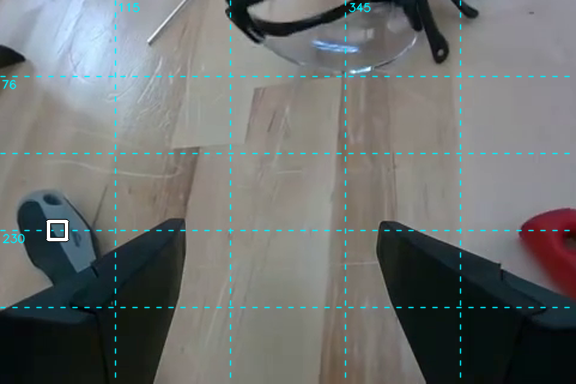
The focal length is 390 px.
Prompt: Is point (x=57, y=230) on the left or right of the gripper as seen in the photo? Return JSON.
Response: {"result": "left"}

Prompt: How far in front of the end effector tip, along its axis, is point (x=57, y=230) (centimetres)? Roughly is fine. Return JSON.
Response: {"result_cm": 6}

